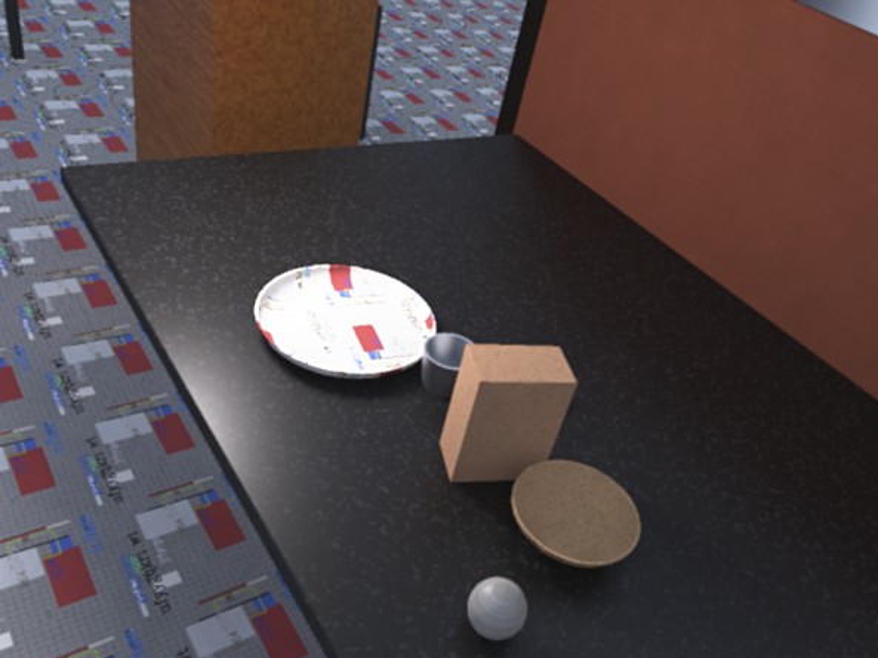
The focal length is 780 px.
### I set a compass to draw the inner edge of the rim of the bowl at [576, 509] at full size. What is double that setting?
About 13.9 centimeters

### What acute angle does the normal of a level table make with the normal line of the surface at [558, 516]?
About 1 degree

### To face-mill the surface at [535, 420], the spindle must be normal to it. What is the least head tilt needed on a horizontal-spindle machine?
About 0 degrees

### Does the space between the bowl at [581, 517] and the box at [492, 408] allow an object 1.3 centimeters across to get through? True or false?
False

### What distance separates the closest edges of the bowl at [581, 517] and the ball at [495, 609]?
About 5.8 centimeters

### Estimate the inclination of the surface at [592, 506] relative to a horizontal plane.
About 36 degrees

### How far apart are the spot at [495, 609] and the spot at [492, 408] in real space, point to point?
About 21.2 centimeters

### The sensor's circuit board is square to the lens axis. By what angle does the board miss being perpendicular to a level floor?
About 36 degrees

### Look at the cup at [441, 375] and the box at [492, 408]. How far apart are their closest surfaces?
About 7.4 centimeters

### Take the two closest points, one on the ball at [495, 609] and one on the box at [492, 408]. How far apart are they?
About 15.6 centimeters

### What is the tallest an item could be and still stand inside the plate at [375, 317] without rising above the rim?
About 2.1 centimeters

